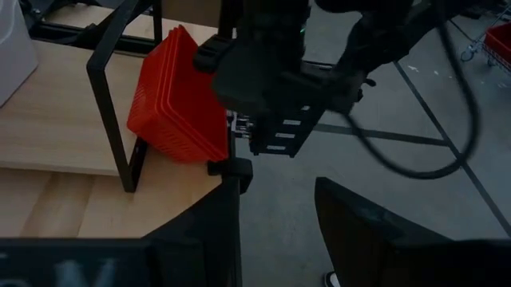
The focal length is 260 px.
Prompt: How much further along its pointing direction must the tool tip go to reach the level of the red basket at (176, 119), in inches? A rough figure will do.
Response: 6 inches

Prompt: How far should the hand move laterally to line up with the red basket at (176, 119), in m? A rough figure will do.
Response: 0.09 meters to the left

